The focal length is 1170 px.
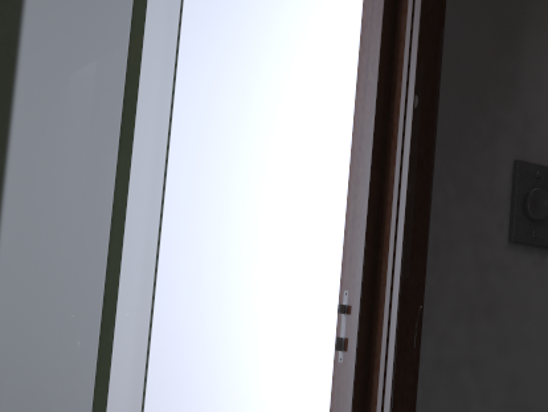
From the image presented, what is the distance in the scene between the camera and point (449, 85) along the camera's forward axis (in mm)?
2243

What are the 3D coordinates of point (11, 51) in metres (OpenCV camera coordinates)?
(-0.23, -0.13, 1.04)

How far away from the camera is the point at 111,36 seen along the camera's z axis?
1088 millimetres

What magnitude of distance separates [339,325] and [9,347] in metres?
1.30

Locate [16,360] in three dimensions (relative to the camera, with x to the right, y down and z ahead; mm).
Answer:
(-223, 135, 1014)

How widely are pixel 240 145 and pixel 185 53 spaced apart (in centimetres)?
34

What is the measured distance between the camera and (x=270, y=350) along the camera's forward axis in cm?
381

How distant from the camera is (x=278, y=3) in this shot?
3.94 m

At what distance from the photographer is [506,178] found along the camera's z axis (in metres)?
2.30

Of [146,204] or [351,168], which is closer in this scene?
[146,204]

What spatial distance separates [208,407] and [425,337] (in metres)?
1.64

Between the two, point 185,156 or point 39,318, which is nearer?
point 39,318

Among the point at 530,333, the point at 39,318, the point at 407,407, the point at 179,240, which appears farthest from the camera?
the point at 179,240

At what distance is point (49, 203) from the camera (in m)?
1.04

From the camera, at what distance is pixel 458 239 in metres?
2.22

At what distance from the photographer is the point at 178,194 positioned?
369cm

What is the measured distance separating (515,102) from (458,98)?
0.14 meters

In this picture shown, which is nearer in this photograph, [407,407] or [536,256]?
[407,407]

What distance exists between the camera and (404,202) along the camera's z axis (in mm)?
2171

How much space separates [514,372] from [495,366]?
48mm

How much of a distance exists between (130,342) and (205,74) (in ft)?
9.08

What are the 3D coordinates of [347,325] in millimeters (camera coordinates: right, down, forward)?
(139, 226, 2213)

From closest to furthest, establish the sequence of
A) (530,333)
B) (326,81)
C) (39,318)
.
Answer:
(39,318)
(530,333)
(326,81)
